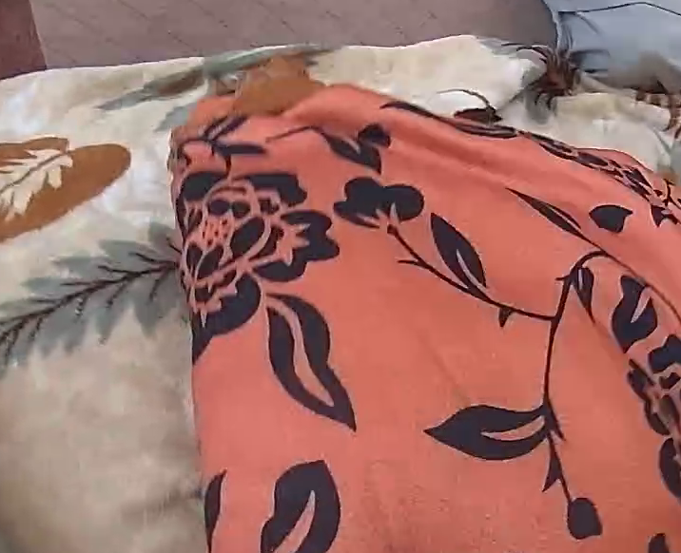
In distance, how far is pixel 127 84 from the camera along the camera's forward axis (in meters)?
0.38

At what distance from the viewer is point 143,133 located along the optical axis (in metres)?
0.33

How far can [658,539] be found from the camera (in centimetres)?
11.9

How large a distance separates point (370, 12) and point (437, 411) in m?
0.44

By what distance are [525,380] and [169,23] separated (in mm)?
425

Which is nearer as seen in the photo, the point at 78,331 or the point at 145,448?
the point at 145,448

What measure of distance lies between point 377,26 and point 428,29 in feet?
0.16

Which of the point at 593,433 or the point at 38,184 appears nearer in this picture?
the point at 593,433

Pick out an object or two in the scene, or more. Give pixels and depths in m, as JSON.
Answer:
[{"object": "orange floral garment", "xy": [482, 384], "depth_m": 0.140}]

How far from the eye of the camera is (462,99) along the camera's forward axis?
1.164ft

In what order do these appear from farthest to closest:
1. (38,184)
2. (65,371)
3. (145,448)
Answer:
1. (38,184)
2. (65,371)
3. (145,448)

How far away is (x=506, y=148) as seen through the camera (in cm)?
20.6

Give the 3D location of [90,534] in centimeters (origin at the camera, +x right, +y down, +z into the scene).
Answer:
(-7.1, 7.3, 14.5)

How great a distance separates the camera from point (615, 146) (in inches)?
14.92

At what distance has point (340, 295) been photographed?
0.497 feet

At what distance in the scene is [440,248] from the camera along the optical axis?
169mm

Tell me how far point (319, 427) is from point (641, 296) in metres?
0.12

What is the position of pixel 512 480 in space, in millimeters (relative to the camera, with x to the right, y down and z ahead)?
(41, 43, 123)
